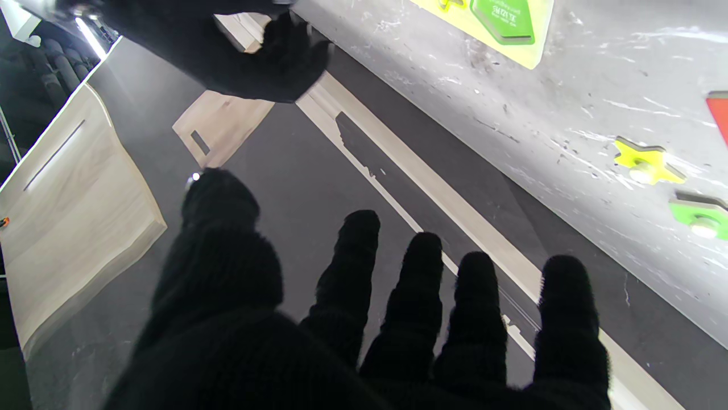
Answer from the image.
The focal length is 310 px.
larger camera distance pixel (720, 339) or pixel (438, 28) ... pixel (720, 339)
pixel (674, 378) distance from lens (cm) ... 37.0
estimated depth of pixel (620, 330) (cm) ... 39.1
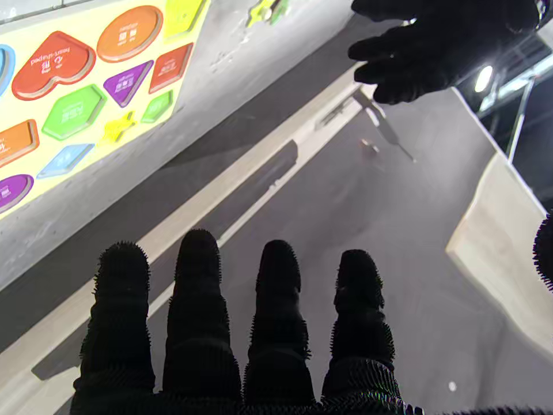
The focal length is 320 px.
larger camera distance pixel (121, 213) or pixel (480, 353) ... pixel (480, 353)
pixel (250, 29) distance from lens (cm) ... 39.6
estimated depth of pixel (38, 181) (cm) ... 27.5
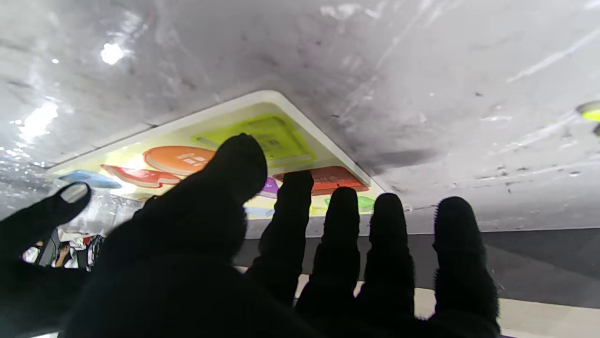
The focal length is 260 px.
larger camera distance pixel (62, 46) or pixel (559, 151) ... pixel (559, 151)
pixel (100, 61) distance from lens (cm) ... 8.2
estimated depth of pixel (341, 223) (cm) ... 13.7
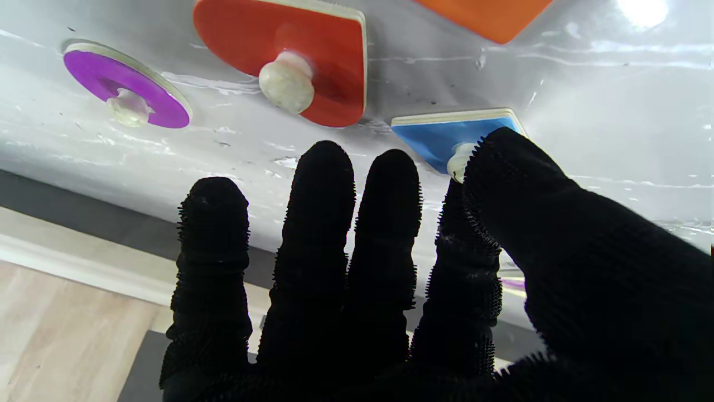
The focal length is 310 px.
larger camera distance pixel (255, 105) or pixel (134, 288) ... pixel (134, 288)
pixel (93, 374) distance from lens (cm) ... 39.8
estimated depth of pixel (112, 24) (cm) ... 8.5
